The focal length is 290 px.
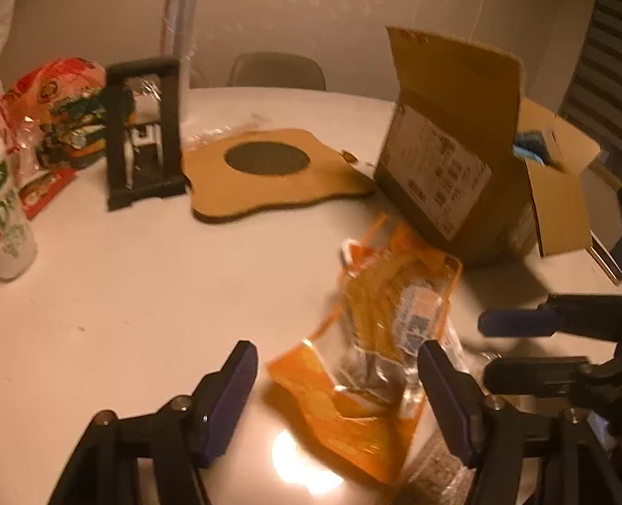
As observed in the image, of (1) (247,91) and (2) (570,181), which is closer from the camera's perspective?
(2) (570,181)

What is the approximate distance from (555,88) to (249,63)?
1922 mm

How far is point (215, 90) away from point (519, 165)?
2.142 ft

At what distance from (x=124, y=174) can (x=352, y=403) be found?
0.26 meters

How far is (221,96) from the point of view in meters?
0.54

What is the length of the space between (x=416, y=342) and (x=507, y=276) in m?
0.16

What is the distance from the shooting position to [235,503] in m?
0.09

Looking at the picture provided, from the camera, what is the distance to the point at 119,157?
0.717ft

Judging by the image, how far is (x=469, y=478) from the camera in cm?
9.7

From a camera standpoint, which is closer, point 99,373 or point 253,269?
point 99,373

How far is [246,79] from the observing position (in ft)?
2.77

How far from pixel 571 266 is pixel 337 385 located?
15.22 inches

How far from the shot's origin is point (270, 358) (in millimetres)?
147

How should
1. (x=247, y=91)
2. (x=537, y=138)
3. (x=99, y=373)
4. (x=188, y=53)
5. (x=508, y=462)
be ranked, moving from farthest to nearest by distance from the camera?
1. (x=247, y=91)
2. (x=188, y=53)
3. (x=537, y=138)
4. (x=99, y=373)
5. (x=508, y=462)

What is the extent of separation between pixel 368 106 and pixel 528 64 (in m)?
1.61

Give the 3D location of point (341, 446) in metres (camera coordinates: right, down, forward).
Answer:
(0.011, 0.080, 0.100)

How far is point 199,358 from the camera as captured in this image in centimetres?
13.8

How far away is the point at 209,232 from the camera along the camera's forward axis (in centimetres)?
21.2

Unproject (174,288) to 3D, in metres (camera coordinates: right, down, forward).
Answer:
(-0.086, 0.021, 0.169)

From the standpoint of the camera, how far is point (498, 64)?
11.7 centimetres

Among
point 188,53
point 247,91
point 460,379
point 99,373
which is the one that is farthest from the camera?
point 247,91

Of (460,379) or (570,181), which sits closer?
(460,379)

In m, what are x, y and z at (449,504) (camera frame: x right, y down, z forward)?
(0.063, 0.120, 0.087)
